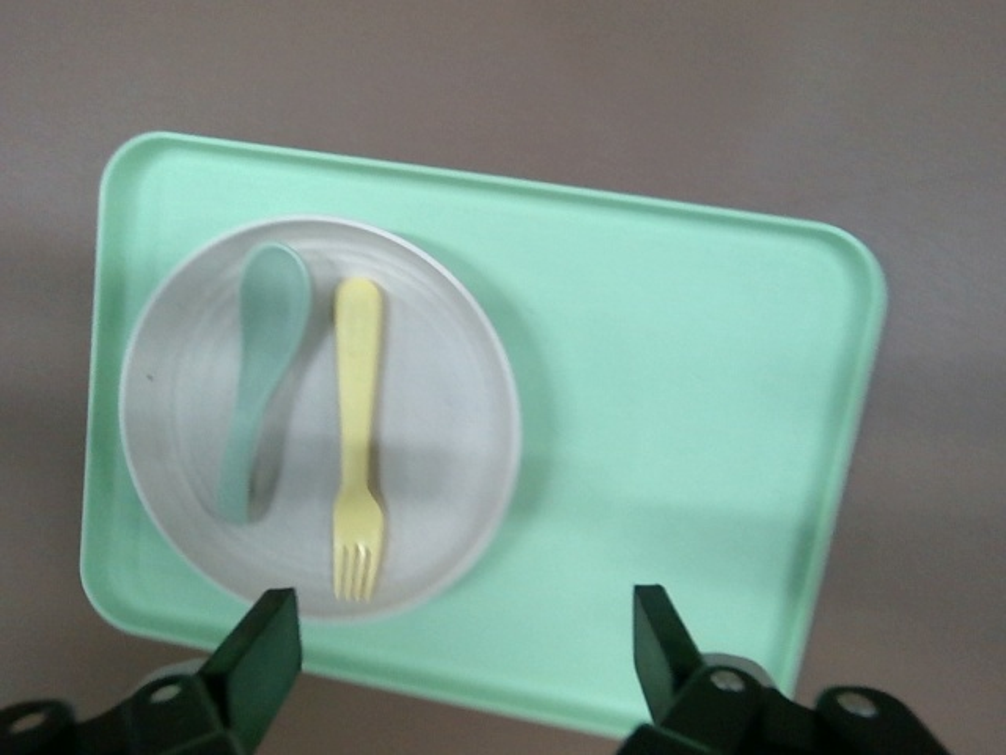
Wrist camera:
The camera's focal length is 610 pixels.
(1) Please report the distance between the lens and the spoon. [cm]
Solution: 29.7 cm.
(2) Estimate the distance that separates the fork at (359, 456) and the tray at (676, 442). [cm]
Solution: 15.7 cm.
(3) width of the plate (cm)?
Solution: 19.3 cm.
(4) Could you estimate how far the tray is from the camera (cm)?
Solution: 29.6 cm.
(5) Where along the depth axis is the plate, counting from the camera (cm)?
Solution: 30.2 cm.
